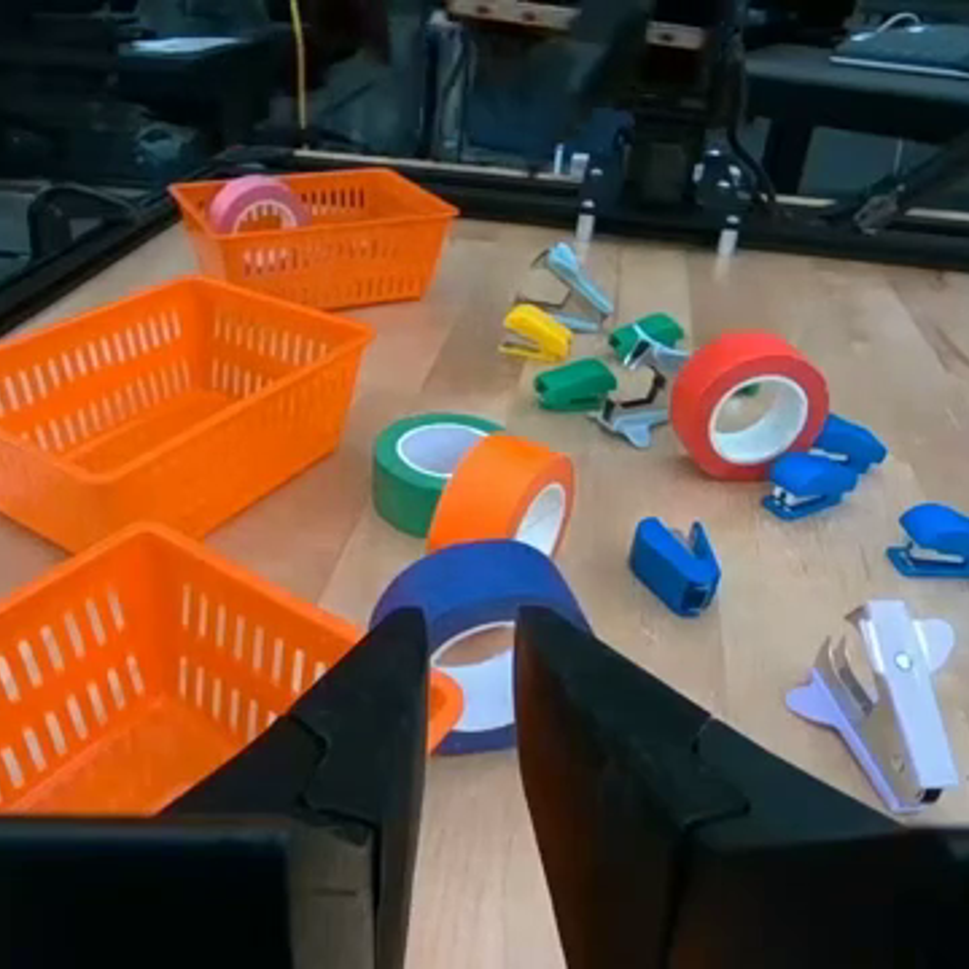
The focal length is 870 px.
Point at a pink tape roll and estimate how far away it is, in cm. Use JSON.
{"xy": [251, 205], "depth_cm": 53.1}
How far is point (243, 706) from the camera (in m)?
0.248
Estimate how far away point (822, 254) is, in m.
0.657
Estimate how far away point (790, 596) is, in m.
0.322
